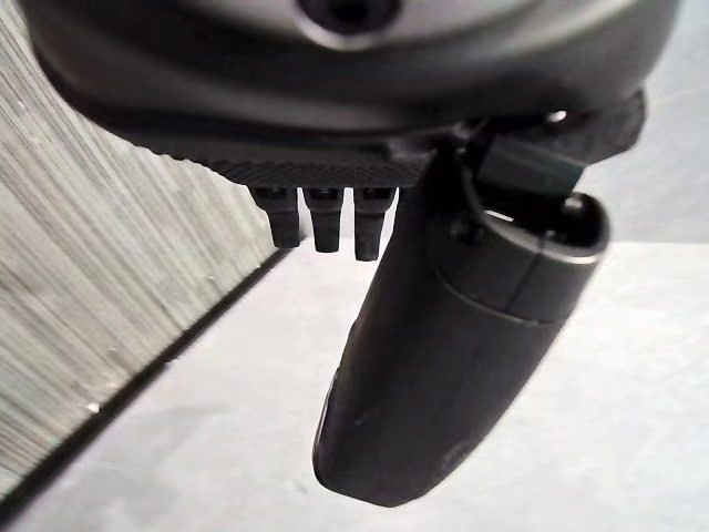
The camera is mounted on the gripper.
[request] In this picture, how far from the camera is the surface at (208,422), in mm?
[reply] I'd say 500 millimetres.
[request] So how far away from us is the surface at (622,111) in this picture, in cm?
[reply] Approximately 4.8 centimetres.
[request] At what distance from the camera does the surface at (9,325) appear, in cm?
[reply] Somewhere near 48.1 centimetres.
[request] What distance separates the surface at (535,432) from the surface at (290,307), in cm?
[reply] Straight line: 45.8 centimetres.
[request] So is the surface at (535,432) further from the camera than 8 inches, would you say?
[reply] yes
